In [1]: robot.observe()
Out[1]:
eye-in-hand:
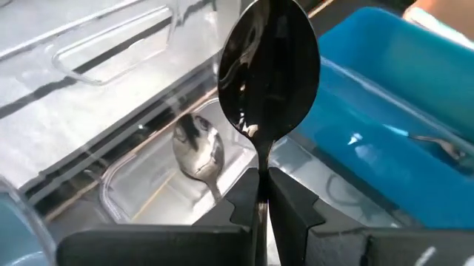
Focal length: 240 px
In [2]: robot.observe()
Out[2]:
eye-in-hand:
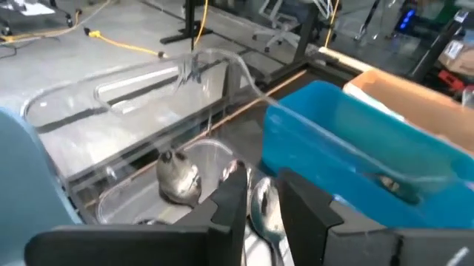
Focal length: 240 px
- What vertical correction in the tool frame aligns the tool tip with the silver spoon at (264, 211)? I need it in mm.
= down 76
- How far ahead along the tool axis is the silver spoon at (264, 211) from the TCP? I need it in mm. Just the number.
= 74
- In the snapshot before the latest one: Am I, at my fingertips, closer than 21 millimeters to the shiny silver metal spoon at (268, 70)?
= Nope
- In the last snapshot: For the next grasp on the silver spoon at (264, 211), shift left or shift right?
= right
